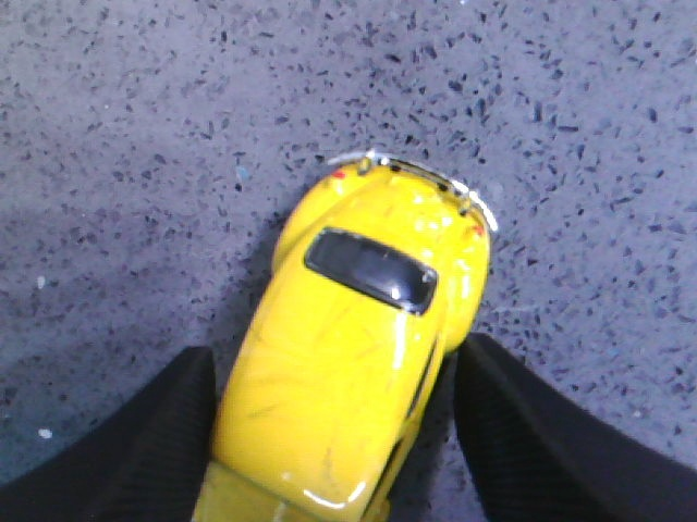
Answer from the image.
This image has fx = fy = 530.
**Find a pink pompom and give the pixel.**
Pink pompom not visible

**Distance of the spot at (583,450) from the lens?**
Approximately 74mm

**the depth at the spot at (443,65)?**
Approximately 138mm

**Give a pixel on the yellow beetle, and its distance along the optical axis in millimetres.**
(349,360), 101mm

